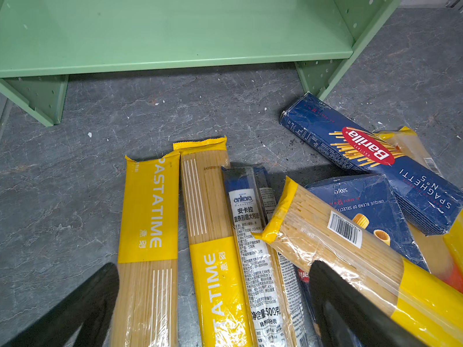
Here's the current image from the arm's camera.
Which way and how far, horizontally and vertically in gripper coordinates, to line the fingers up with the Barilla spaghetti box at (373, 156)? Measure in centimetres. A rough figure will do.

right: 24, down: 3

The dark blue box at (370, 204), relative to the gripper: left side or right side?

right

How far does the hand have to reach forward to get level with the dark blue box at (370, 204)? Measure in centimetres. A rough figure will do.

15

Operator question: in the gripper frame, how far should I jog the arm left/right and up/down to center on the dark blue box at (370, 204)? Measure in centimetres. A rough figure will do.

right: 21, down: 7

